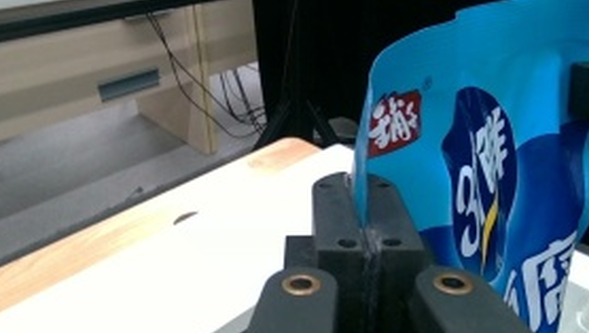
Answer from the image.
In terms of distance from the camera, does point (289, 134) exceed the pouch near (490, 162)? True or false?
True.

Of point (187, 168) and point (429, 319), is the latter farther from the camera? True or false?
False.

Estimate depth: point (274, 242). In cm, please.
50.7 centimetres.

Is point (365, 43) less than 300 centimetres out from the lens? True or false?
True.

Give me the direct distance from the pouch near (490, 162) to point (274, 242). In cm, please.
36.9 centimetres.

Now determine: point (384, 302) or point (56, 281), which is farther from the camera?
Point (56, 281).

